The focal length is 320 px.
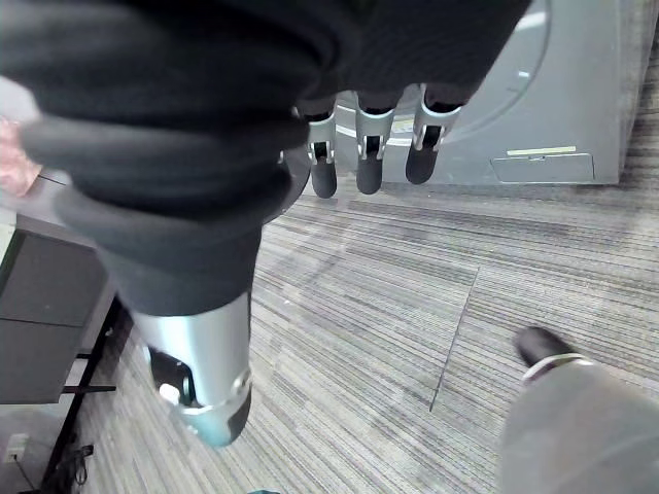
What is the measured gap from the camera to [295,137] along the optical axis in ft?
0.216

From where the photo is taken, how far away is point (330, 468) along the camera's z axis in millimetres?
686

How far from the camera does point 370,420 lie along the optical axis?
0.657 metres

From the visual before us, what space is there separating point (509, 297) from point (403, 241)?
24.6cm

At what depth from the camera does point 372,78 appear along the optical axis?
0.263ft

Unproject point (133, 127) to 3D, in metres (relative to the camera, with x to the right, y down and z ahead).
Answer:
(-0.027, -0.021, 0.049)

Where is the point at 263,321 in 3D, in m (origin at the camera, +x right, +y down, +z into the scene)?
(-0.149, 0.174, 0.958)

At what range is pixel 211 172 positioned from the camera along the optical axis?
0.054 m

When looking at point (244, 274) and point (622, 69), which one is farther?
point (622, 69)

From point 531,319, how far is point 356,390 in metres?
0.359

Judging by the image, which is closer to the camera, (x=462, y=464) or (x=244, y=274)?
(x=244, y=274)

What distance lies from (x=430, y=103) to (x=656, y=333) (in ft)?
1.793

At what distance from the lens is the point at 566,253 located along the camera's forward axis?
53.0 centimetres

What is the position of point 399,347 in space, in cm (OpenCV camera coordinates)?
(17.4, 17.3, 66.2)

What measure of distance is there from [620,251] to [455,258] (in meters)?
0.240

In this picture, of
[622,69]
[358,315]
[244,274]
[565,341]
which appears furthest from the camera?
[358,315]

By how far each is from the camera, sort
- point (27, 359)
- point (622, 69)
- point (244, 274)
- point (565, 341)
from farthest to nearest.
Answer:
point (27, 359)
point (565, 341)
point (622, 69)
point (244, 274)

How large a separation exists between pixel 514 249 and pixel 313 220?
0.532 metres

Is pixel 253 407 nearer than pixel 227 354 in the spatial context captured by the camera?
No

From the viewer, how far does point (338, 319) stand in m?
0.785

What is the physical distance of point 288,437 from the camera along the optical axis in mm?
779

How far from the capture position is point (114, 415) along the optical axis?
1.433m

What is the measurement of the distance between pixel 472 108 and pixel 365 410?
0.574m
